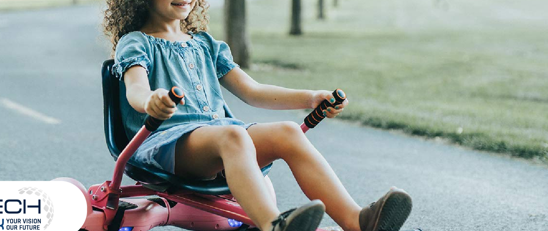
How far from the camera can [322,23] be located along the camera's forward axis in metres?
23.6

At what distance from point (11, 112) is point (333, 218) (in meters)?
5.01

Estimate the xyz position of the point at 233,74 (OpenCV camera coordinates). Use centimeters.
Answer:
(-19, -19, 351)

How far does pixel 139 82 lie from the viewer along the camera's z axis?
2955 mm

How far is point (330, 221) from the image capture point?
3.90m

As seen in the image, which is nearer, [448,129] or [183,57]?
[183,57]

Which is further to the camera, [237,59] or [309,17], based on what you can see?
[309,17]

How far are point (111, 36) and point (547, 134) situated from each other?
4.42 meters

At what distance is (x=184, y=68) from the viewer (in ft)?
10.6

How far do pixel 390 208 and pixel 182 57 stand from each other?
3.89 feet

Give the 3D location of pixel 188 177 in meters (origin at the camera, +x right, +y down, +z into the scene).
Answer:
(-0.34, 0.25, 2.98)

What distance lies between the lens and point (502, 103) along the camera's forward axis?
8572mm

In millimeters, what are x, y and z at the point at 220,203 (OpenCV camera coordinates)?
(-221, 362, 3063)

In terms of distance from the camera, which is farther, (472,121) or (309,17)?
(309,17)

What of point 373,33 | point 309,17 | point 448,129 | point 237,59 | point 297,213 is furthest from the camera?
point 309,17

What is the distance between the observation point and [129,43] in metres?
3.16

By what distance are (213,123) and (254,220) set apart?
0.57 meters

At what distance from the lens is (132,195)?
3229 millimetres

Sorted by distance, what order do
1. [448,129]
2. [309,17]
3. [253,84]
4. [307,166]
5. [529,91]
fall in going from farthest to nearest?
[309,17]
[529,91]
[448,129]
[253,84]
[307,166]

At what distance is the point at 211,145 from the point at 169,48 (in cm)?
66

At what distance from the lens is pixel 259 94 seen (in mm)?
3418

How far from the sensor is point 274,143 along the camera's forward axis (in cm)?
293

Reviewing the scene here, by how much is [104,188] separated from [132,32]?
0.69 m
